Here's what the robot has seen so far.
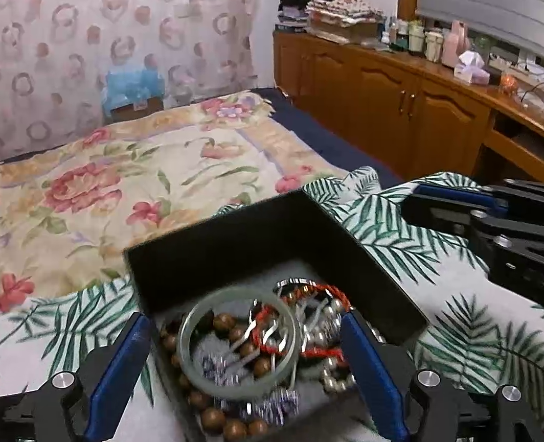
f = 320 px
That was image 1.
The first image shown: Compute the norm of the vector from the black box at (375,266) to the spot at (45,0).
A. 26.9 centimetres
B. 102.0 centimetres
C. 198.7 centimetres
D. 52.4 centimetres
C
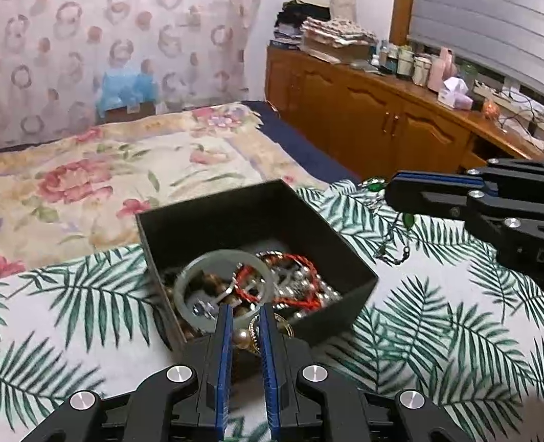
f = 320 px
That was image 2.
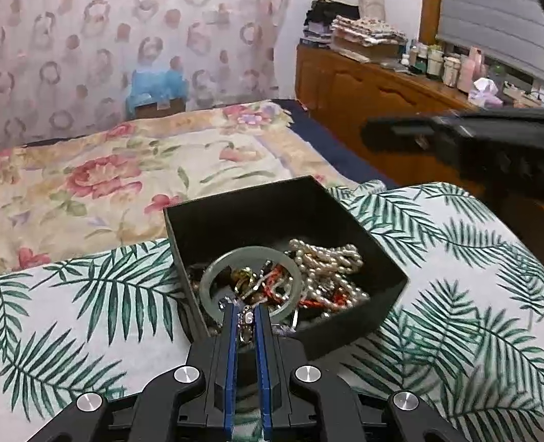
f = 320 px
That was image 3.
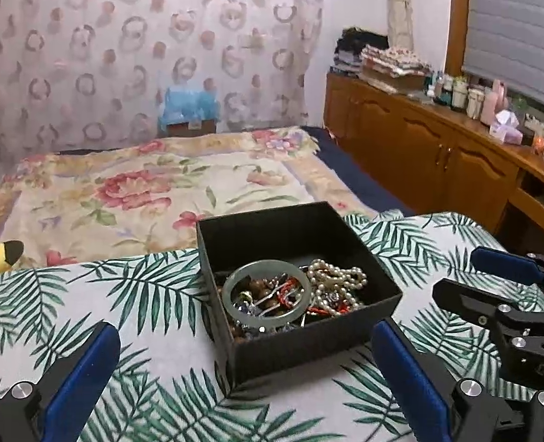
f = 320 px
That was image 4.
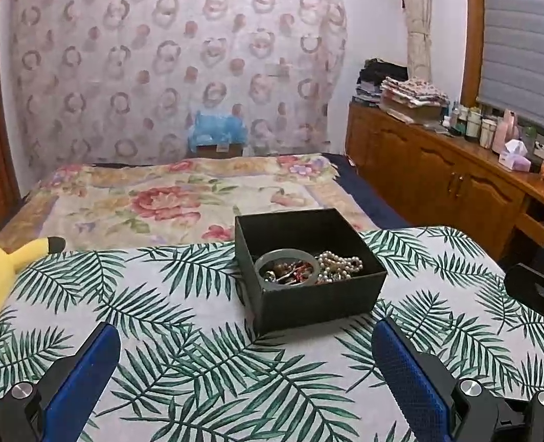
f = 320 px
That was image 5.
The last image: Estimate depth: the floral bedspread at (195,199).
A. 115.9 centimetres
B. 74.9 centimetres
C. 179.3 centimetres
A
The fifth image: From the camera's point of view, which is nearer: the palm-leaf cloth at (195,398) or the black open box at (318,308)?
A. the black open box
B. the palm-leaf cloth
B
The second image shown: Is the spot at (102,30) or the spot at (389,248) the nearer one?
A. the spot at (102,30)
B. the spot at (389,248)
B
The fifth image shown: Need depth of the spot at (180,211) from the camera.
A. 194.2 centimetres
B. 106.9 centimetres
B
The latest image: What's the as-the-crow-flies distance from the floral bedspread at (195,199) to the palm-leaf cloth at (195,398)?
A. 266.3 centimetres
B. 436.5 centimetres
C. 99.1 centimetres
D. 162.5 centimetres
C
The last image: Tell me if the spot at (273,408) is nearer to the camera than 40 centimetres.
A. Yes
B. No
A
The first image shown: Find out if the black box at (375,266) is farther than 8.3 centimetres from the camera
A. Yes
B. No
A
